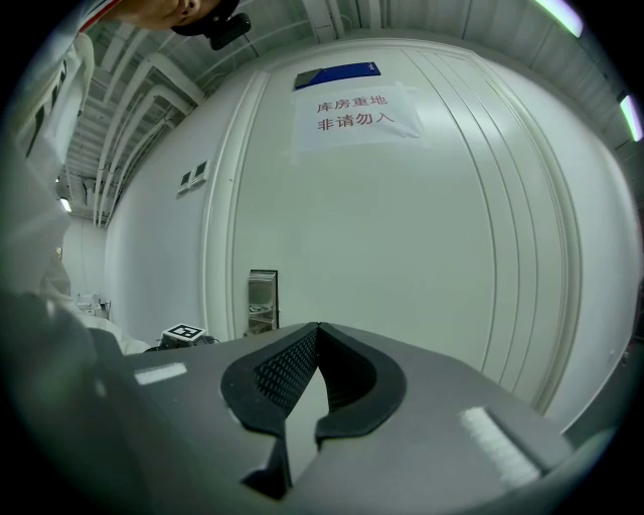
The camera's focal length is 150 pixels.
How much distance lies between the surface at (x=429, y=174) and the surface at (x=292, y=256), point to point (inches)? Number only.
12.2
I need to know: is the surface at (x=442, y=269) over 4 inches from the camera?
Yes
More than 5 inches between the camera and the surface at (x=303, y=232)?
Yes
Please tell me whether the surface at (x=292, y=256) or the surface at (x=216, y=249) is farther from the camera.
surface at (x=216, y=249)
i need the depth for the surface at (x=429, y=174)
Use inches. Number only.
9.2
